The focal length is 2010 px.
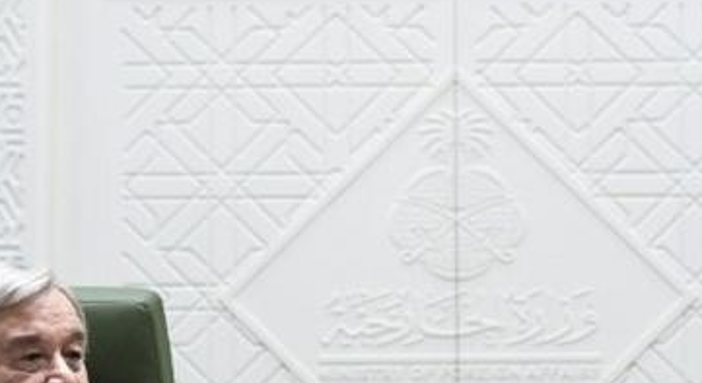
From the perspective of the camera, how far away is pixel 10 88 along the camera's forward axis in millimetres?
4068

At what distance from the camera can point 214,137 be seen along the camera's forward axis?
4.14m

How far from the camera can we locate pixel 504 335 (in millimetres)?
4089

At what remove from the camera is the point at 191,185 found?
4.13 m

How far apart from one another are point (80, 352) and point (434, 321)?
4.17ft

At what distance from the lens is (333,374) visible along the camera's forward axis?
4.10 m

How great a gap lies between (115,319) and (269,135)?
1100mm

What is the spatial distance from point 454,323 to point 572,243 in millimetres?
292

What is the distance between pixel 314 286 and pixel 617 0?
0.86 metres

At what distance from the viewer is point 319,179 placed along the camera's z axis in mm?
4127

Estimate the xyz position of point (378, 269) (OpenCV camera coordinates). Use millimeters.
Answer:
(56, 159, 4111)

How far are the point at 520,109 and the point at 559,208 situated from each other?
218 mm

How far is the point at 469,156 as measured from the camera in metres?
4.12

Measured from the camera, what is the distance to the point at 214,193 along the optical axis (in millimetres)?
4130

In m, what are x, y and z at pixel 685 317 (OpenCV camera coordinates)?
(0.68, 0.26, 4.07)

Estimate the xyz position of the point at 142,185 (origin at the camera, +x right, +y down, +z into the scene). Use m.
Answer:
(-0.43, -0.01, 4.14)

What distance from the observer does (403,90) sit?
414cm

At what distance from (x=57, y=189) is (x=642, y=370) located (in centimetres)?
125
